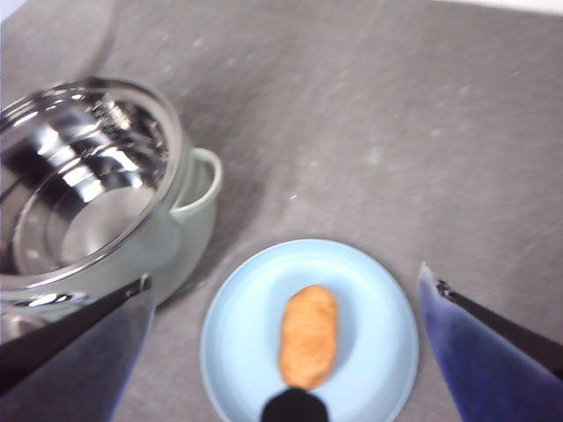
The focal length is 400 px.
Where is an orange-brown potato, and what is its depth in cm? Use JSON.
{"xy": [308, 351], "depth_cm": 33.1}
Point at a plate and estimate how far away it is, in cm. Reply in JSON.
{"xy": [368, 386], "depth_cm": 36.1}
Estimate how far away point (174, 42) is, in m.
0.659
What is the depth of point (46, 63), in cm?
66.7
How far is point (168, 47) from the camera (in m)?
0.654
